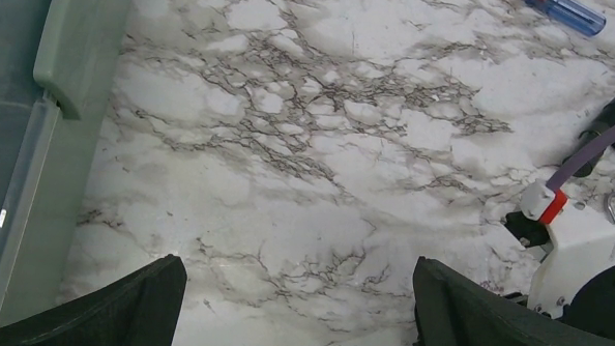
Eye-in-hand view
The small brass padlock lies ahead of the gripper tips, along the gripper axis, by twenty-one centimetres.
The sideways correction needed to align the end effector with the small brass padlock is thirty-two centimetres right.
